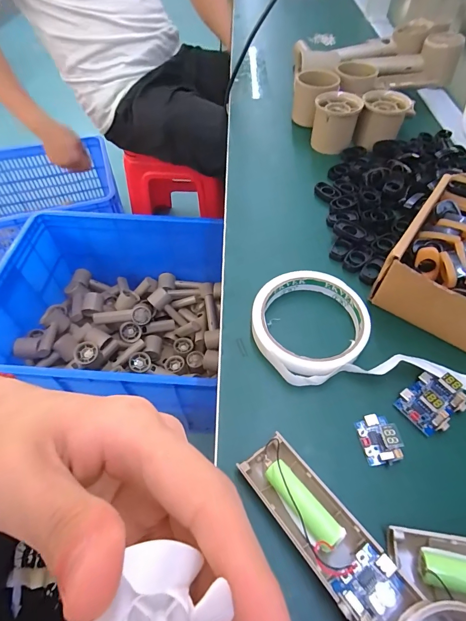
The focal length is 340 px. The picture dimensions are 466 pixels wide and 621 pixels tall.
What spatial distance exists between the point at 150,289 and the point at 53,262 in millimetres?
296

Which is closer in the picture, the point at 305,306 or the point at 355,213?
the point at 305,306

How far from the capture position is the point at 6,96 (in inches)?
30.22

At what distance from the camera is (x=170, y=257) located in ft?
3.34

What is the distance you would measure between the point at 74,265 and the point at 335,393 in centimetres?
98.3

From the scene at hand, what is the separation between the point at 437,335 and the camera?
0.895 feet

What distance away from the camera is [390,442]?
0.22 m

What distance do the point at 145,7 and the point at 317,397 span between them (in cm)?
91.5

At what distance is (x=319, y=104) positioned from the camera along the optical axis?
1.363 feet

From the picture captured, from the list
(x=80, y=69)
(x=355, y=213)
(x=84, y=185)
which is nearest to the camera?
(x=355, y=213)

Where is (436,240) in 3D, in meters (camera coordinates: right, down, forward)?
(0.181, -0.062, 0.300)

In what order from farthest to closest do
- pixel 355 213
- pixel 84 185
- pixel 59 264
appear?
pixel 84 185 > pixel 59 264 > pixel 355 213

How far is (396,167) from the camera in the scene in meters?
0.39

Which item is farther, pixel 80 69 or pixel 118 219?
pixel 118 219

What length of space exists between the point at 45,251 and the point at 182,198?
1.962 feet

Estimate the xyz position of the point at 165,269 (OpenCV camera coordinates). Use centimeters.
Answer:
(-21.0, -12.9, 105.1)

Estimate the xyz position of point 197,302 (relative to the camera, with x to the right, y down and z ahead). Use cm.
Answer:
(-10.7, -2.4, 103.8)

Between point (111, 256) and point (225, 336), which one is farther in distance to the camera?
point (111, 256)

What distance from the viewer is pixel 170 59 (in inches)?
32.20

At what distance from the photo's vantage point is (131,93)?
774 millimetres

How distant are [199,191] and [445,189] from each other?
74.5cm

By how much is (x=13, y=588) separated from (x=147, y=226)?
811mm

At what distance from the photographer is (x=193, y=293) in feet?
3.44
